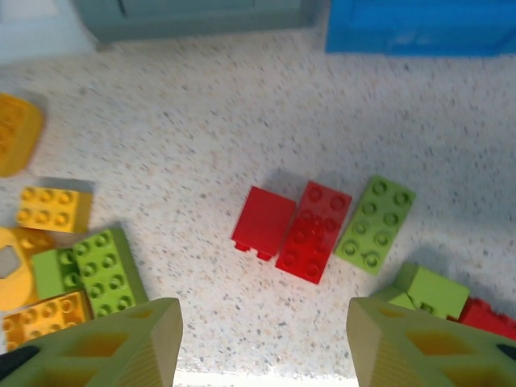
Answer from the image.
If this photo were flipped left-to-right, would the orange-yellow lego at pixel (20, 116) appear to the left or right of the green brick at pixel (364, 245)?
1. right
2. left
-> 1. right
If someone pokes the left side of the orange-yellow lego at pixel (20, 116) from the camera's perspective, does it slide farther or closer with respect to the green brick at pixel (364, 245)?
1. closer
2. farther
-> 1. closer
